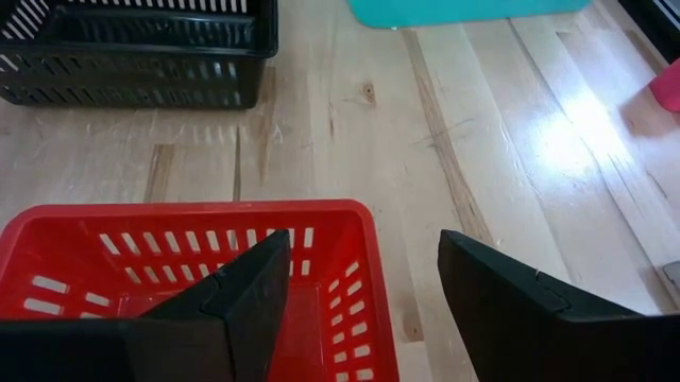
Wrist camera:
How far ahead along the tool axis is the red basket near 191,255 from the TCP (inches)?
0.8
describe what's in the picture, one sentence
Dark gripper fingers are over a light wooden surface with a red slotted plastic basket in front, a black one behind it, and parts of teal and pink objects at the edges.
To aim at the red basket near 191,255, where should the TCP go, across and up or down (inches)? Count right and down as positive.
[-2.6, 0.6]
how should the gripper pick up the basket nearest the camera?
Pinch it by the top rim and lift slowly so the thin plastic wall doesn't flex too much.
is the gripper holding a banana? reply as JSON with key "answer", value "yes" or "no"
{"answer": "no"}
